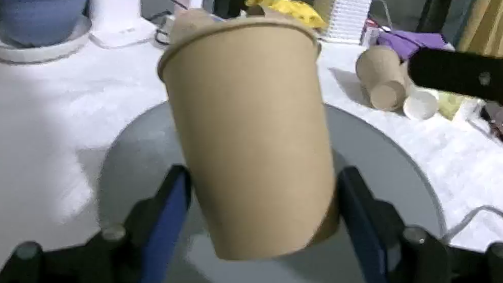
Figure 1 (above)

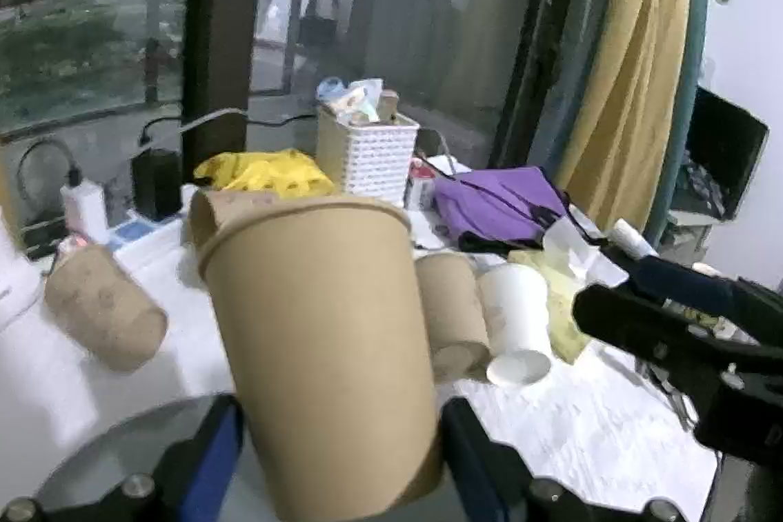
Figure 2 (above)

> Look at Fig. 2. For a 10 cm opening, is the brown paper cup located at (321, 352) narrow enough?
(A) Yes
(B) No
A
